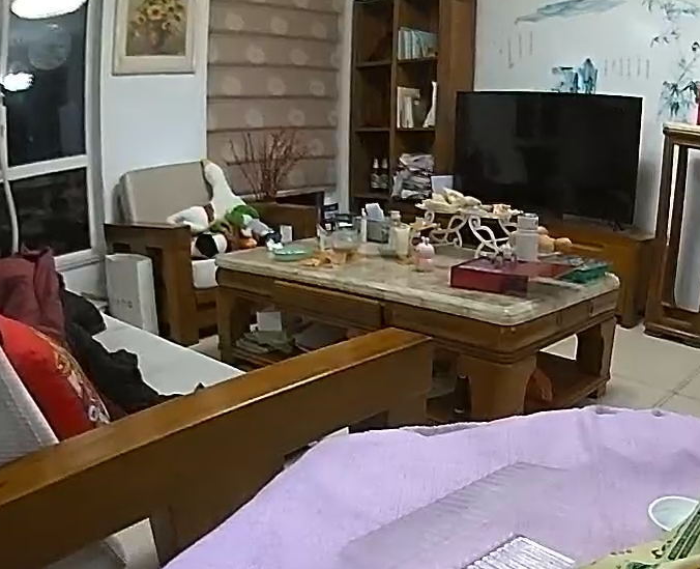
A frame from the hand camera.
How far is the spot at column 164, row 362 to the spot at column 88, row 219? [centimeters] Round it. Around 228 centimeters.
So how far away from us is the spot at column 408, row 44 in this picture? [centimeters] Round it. It's roughly 430 centimeters from the lens.
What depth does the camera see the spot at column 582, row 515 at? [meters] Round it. Maybe 0.32 meters.
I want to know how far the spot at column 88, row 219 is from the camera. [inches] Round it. 140 inches from the camera.
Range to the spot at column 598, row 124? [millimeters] Around 3423 millimeters.
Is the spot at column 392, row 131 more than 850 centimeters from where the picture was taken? no
